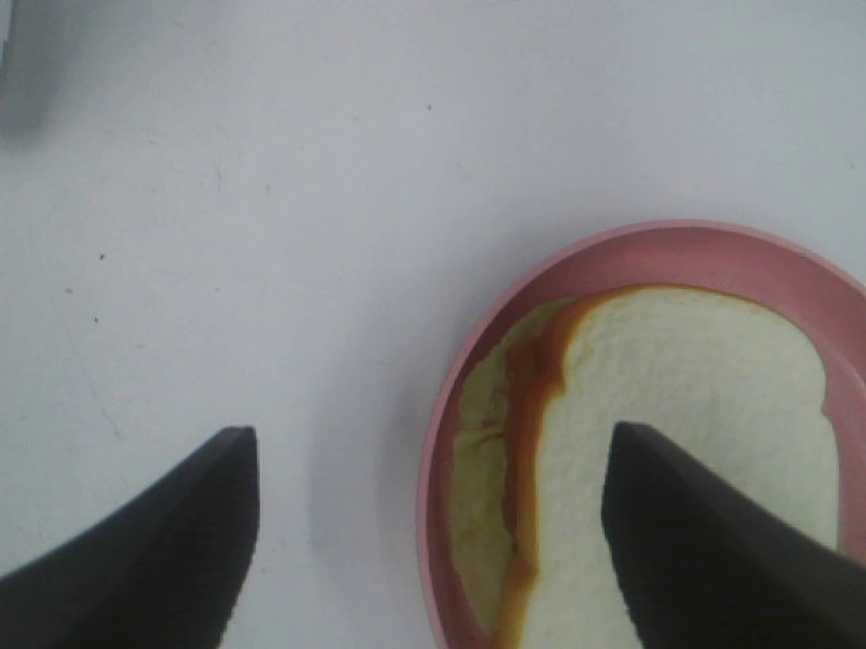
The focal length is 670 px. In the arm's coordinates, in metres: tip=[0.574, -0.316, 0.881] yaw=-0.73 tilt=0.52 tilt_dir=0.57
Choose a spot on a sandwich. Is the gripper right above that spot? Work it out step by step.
Sandwich: pixel (675, 406)
Where the gripper would land: (369, 431)
Offset right in the picture ≈ 0.093 m
Offset up in the picture ≈ 0.011 m
Picture right, in the arm's axes = (cos(yaw), sin(yaw)) = (cos(-0.73), sin(-0.73)) = (0.745, -0.667)
Picture up, in the arm's axes = (-sin(yaw), cos(yaw)) = (0.667, 0.745)
Move = offset right * picture right + offset up * picture up = 0.093 * (0.745, -0.667) + 0.011 * (0.667, 0.745) = (0.077, -0.054) m
New position = tip + move = (0.574, -0.316) + (0.077, -0.054) = (0.651, -0.370) m
Length of the move = sqrt(0.077^2 + (-0.054)^2) = 0.094 m
Lined up (within 0.02 m)? 0.094 >= 0.02, so no
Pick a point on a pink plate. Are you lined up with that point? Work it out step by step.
Pink plate: pixel (651, 242)
Where the gripper would land: (369, 431)
Offset right in the picture ≈ 0.105 m
Offset up in the picture ≈ 0.072 m
Picture right, in the arm's axes = (cos(yaw), sin(yaw)) = (cos(-0.73), sin(-0.73)) = (0.745, -0.667)
Picture up, in the arm's axes = (-sin(yaw), cos(yaw)) = (0.667, 0.745)
Move = offset right * picture right + offset up * picture up = 0.105 * (0.745, -0.667) + 0.072 * (0.667, 0.745) = (0.126, -0.016) m
New position = tip + move = (0.574, -0.316) + (0.126, -0.016) = (0.700, -0.332) m
Length of the move = sqrt(0.126^2 + (-0.016)^2) = 0.127 m
Lined up (within 0.02 m)? 0.127 >= 0.02, so no
